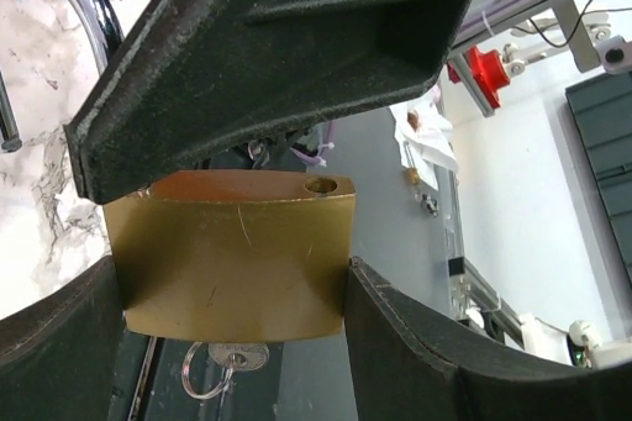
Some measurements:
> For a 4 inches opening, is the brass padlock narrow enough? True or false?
true
